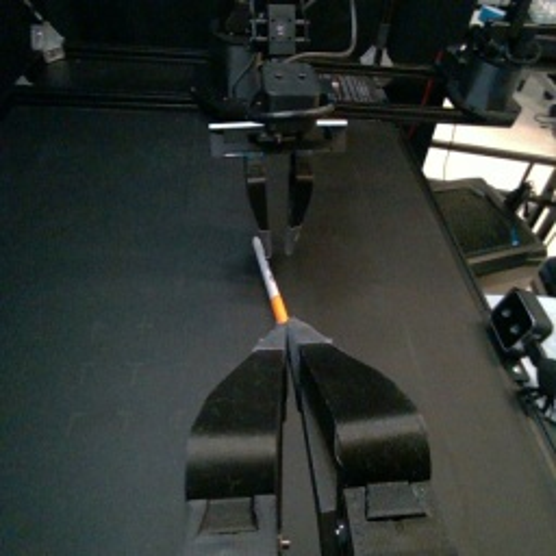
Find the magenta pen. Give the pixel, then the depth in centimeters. The camera can't see the magenta pen from here.
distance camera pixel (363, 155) 63.3 cm.
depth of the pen 43.1 cm.
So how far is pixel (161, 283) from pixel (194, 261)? 4.8 cm.
